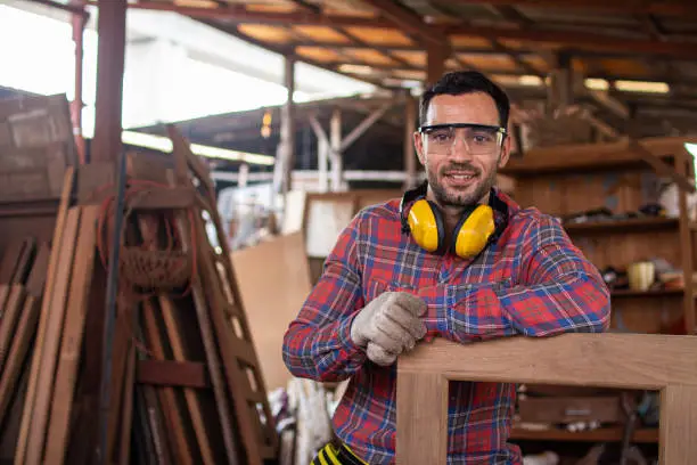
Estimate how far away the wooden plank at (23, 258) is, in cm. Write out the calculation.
Opposite edges: (32, 238), (18, 284)
Physical span: about 27.4 cm
Apparent span = sqrt((32 - 18)^2 + (284 - 238)^2) = 48 px
Focal length: about 820 px
Distance from the camera = focal length * physical span / apparent span = 820 * 27.4 / 48 = 468.1 cm
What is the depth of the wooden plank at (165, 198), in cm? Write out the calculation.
Opposite edges: (130, 200), (194, 197)
Physical span: about 34.9 cm
Apparent span = sqrt((194 - 130)^2 + (200 - 197)^2) = 64 px
Distance from the camera = focal length * physical span / apparent span = 820 * 34.9 / 64 = 447.2 cm
